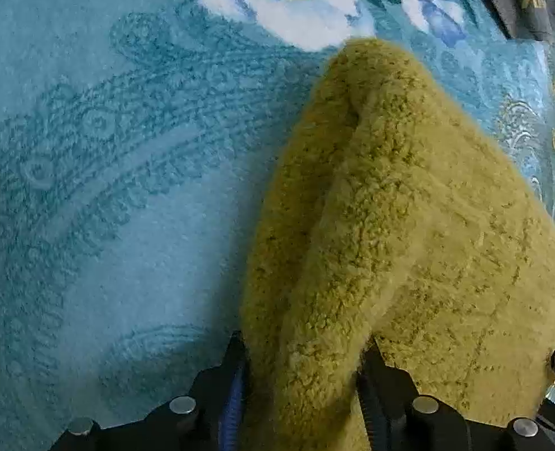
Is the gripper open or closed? The gripper is open, with its fingers apart at the bottom of the picture.
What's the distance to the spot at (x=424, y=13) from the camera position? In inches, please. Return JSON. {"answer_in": 5.5}
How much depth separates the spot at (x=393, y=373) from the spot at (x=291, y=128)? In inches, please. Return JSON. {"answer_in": 1.0}
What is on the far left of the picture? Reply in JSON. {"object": "blue patterned fabric"}
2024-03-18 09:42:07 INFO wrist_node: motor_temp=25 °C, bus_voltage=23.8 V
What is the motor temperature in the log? The log gives a motor temperature of 25 °C.
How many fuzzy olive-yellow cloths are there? Just one.
